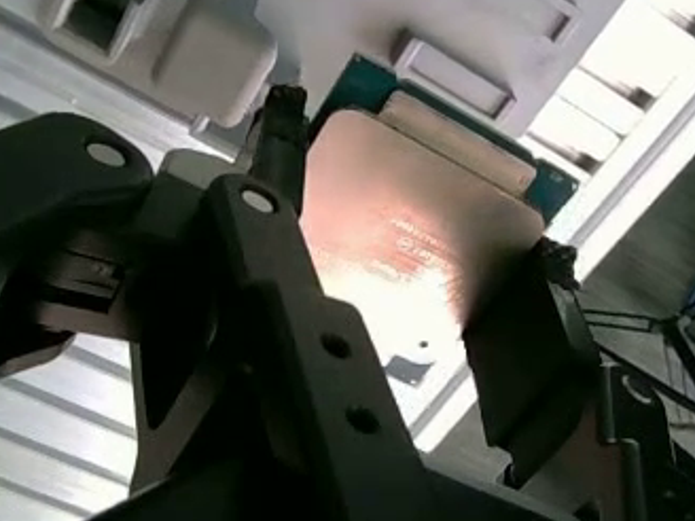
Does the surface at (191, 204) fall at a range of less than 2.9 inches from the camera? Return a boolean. False
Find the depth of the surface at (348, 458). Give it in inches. 2.8 inches
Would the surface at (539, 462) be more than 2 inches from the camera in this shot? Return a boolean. True
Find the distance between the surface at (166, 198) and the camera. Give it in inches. 4.3 inches
